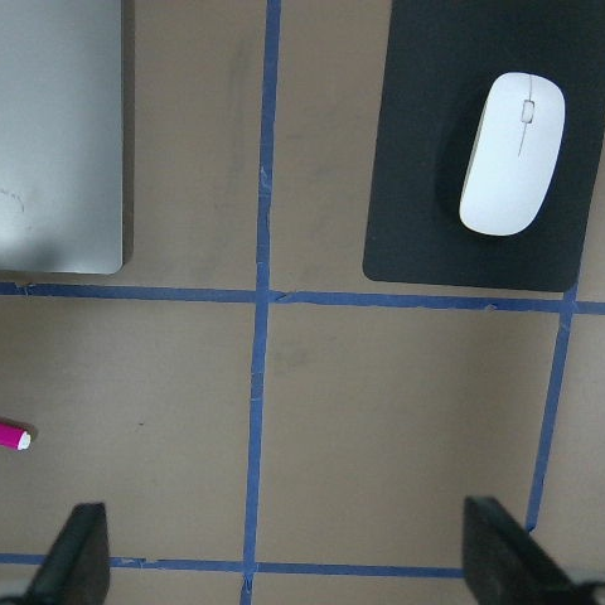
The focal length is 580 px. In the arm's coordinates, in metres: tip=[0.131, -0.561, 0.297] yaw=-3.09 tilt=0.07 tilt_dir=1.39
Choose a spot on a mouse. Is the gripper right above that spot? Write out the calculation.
Mouse: at (519, 132)
Spot straight below the gripper: (261, 315)
Offset right in the picture ≈ 0.180 m
Offset up in the picture ≈ 0.132 m
Picture right, in the arm's axes = (cos(yaw), sin(yaw)) = (cos(-3.09), sin(-3.09)) = (-0.999, -0.052)
Picture up, in the arm's axes = (-sin(yaw), cos(yaw)) = (0.052, -0.999)
Move = offset right * picture right + offset up * picture up = 0.180 * (-0.999, -0.052) + 0.132 * (0.052, -0.999) = (-0.173, -0.141) m
Goal = tip + move = (0.131, -0.561) + (-0.173, -0.141) = (-0.042, -0.702) m
Length of the move = sqrt((-0.173)^2 + (-0.141)^2) = 0.223 m
Lined up (within 0.02 m)? 0.223 >= 0.02, so no
